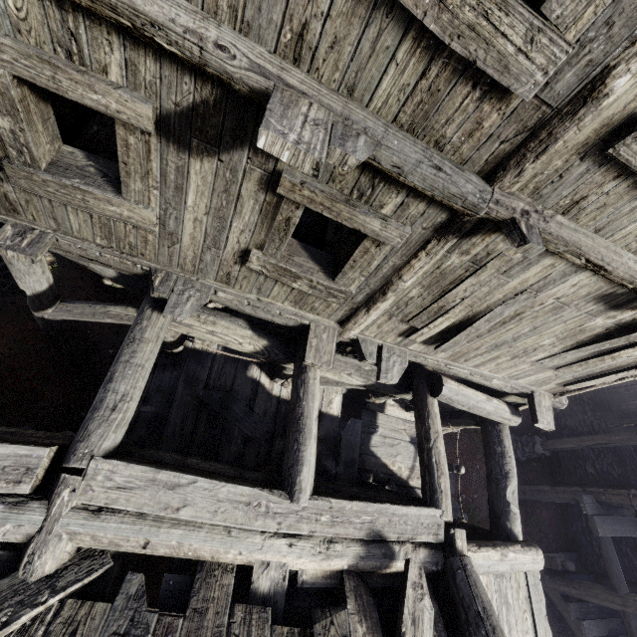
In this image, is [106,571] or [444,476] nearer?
[106,571]

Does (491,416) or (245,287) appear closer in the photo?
(245,287)

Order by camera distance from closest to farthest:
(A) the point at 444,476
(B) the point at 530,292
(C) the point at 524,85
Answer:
(C) the point at 524,85, (B) the point at 530,292, (A) the point at 444,476

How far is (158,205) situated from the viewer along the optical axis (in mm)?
3324

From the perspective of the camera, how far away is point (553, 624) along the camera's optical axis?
952 centimetres

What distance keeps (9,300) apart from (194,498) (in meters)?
8.20

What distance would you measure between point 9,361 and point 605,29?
35.4 feet

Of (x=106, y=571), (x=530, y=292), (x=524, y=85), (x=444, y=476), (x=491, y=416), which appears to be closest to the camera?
(x=524, y=85)

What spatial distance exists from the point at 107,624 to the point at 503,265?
4826 mm

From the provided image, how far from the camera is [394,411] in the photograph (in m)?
8.11

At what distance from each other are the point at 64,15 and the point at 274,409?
637 centimetres

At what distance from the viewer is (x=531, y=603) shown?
4.86 meters

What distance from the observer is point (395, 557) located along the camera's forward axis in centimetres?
385

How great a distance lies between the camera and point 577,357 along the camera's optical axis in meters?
4.92

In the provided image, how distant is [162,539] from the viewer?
3021 millimetres

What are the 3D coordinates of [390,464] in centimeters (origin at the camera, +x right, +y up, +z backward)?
(177, -357, -779)

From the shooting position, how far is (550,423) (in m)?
5.94

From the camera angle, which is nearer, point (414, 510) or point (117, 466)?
point (117, 466)

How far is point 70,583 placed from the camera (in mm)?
2668

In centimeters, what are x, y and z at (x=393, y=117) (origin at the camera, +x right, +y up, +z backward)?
(57, 151, -240)

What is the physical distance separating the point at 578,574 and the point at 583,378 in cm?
887

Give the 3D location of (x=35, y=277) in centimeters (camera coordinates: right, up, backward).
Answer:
(-416, 61, -468)

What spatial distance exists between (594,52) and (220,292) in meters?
4.11
